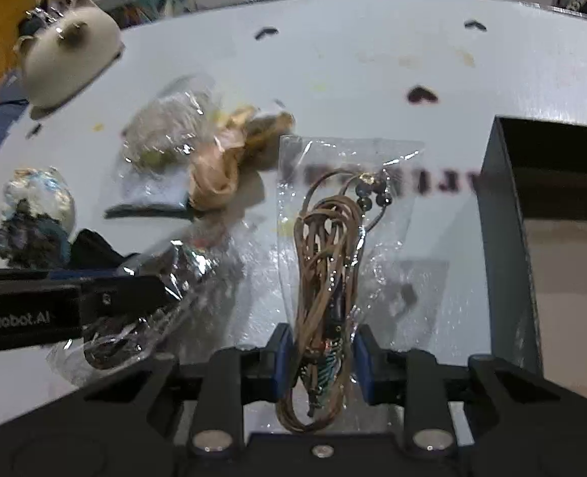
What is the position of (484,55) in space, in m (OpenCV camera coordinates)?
(0.203, -0.200, 0.335)

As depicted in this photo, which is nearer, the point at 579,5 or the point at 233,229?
the point at 233,229

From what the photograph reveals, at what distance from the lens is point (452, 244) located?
9.23 inches

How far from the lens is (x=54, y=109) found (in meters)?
0.462

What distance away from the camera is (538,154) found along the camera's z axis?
0.206 m

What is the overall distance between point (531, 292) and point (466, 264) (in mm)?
87

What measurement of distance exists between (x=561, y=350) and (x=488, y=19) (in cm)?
41.1

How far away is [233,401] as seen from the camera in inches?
2.72

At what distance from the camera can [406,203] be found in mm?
257

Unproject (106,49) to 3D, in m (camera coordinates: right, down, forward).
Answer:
(-0.290, -0.285, 0.469)

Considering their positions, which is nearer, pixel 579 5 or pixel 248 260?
pixel 248 260

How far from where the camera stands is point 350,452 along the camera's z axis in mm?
53

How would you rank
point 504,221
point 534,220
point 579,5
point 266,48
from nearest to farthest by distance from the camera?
1. point 504,221
2. point 534,220
3. point 266,48
4. point 579,5

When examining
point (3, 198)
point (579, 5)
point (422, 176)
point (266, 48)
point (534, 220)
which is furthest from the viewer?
point (579, 5)

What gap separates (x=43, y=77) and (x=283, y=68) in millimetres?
356

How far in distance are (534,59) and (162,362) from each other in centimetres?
44.5

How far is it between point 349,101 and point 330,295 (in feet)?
0.786

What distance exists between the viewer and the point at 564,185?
22.0 centimetres

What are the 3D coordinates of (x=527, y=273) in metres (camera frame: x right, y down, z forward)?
(0.104, 0.016, 0.144)

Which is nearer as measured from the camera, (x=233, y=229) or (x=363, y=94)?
(x=233, y=229)

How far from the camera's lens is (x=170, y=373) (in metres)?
0.081

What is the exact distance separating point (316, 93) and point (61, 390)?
344mm

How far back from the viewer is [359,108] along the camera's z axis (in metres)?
0.318
